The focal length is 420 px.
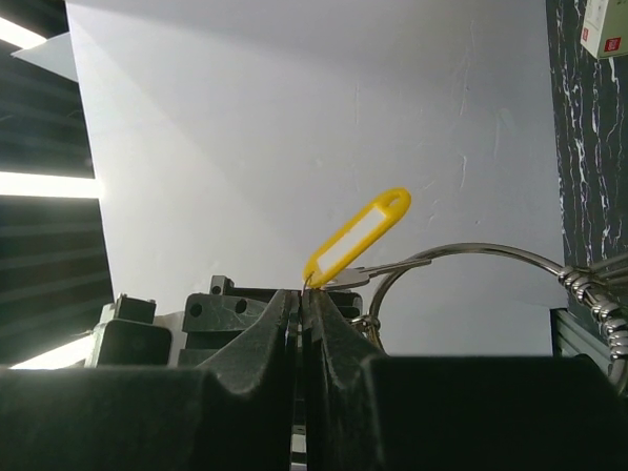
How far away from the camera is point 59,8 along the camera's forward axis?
222.6 cm

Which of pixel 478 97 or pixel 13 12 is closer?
pixel 478 97

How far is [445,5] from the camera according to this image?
2.355 feet

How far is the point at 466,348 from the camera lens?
786 millimetres

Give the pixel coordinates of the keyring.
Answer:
(484, 249)

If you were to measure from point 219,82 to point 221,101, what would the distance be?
0.037 meters

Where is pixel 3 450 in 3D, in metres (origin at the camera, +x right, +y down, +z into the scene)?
(-0.023, 0.016, 0.030)

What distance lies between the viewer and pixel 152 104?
87.3 cm

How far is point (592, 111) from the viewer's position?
0.524 m

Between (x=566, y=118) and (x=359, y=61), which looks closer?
(x=566, y=118)

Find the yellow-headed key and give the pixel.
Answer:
[357,237]

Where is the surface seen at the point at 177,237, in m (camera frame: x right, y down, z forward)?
(-0.298, 0.004, 0.899)

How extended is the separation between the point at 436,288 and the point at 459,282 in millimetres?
44

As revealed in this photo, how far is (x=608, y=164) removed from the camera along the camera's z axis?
0.494 m

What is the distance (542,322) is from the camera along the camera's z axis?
0.745 meters

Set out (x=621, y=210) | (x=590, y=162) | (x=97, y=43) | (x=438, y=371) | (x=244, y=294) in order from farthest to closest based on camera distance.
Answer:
(x=97, y=43) → (x=590, y=162) → (x=621, y=210) → (x=244, y=294) → (x=438, y=371)

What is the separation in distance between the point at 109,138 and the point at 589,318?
0.966 metres

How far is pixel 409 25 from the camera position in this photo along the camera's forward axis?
0.737 m

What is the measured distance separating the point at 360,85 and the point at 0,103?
211.3cm
